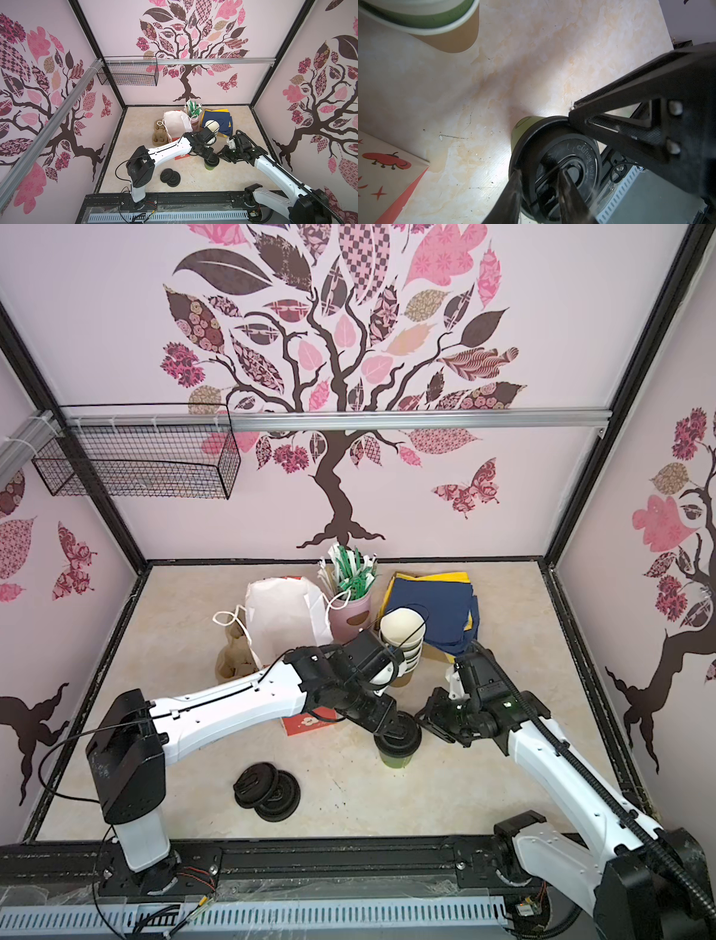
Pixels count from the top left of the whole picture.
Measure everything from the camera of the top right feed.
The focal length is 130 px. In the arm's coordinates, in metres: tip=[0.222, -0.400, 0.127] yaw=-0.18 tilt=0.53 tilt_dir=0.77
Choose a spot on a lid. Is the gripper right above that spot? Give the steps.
Lid: at (576, 155)
Spot straight below the gripper: (538, 179)
Offset right in the picture ≈ 0.032 m
Offset up in the picture ≈ 0.014 m
Picture right, in the arm's axes = (cos(yaw), sin(yaw)) = (cos(-0.18), sin(-0.18)) = (0.984, -0.179)
Picture up, in the arm's axes = (-sin(yaw), cos(yaw)) = (0.179, 0.984)
Move = offset right × picture right + offset up × picture up = 0.032 × (0.984, -0.179) + 0.014 × (0.179, 0.984) = (0.034, 0.008) m
New position = tip + move = (0.222, -0.400) + (0.034, 0.008) = (0.256, -0.392) m
Length of the move = √(0.034² + 0.008²) = 0.035 m
Lined up (within 0.02 m)? 0.035 ≥ 0.02, so no
